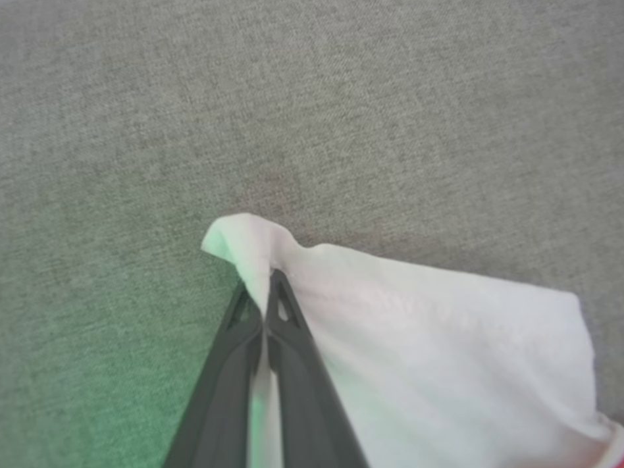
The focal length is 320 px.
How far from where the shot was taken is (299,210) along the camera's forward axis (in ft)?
0.328

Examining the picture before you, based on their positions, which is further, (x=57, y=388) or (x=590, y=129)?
(x=590, y=129)

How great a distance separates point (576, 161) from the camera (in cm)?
11.4

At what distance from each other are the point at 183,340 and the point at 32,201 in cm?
6.2

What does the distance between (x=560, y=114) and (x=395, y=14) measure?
0.064 metres

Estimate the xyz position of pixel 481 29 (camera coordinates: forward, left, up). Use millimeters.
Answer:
(111, -56, 68)

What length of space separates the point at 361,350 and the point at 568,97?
10.9cm

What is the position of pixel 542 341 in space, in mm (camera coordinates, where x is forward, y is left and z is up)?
(106, -70, -33)

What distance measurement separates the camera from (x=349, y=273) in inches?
3.78

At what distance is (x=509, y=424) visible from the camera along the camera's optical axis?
0.105 meters

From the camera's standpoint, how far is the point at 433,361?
100mm

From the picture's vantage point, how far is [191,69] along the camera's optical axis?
0.096 m

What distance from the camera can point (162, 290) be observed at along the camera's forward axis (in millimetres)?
90

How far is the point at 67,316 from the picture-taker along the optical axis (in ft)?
0.278

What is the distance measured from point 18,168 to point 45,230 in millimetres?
22

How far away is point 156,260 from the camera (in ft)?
0.297

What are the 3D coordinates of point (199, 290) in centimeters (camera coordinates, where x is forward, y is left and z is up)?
(9.2, 3.3, -1.7)

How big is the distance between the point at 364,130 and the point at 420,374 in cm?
7.6

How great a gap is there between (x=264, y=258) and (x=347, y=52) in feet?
0.235
